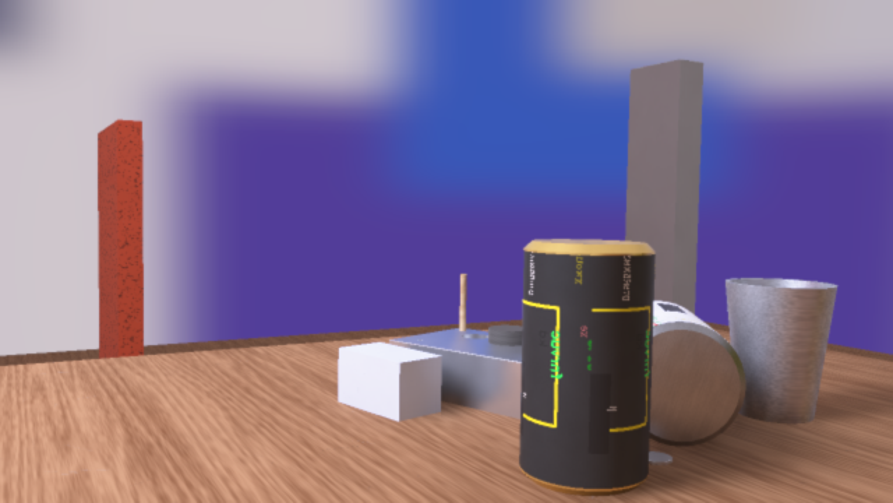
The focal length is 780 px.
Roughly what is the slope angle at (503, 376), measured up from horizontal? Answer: 90 degrees
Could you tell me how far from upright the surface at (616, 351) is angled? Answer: 0 degrees
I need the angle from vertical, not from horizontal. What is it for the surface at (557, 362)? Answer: 0 degrees
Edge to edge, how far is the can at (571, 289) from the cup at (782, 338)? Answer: 0.135 meters
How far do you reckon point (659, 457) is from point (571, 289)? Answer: 0.128 meters
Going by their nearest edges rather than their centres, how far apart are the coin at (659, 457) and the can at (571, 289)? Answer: 0.011 meters
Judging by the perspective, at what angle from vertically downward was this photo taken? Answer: 87 degrees
